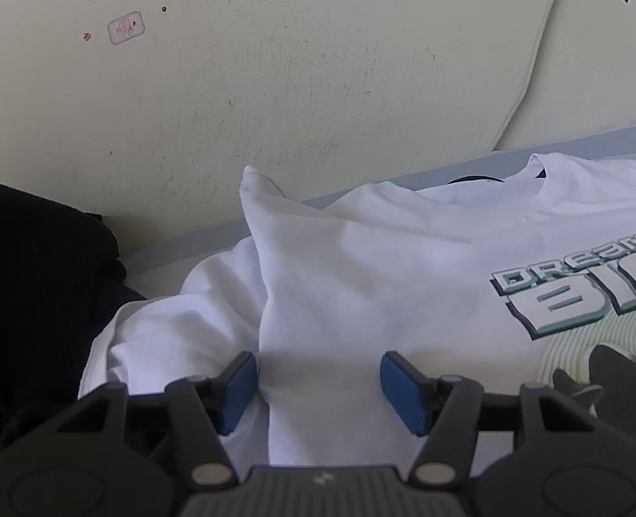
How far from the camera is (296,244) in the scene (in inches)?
7.48

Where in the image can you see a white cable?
[531, 71]

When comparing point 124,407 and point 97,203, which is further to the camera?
point 97,203

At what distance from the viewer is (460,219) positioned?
0.226 metres

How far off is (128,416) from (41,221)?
0.210 meters

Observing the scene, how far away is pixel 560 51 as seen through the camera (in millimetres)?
325

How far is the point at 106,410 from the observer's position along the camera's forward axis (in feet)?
0.262

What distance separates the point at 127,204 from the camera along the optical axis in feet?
1.120

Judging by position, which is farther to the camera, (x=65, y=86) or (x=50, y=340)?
(x=65, y=86)

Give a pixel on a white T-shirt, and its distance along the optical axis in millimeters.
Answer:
(364, 268), 183 millimeters

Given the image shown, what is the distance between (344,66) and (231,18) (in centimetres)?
11.1

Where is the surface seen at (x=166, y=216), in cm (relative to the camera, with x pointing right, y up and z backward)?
(-14.8, 4.2, -35.5)

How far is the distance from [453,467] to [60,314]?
20.8 cm

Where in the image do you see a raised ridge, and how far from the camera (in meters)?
[258,228], 0.197 meters

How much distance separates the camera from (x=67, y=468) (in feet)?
0.170

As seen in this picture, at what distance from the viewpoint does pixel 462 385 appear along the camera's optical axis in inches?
3.73

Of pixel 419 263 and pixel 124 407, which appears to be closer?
pixel 124 407

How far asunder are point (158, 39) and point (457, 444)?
35.2cm

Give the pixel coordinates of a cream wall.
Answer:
(262, 75)

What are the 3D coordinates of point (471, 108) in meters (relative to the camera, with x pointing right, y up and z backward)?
(0.156, 0.155, -0.348)

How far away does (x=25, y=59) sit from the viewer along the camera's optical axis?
0.815 ft
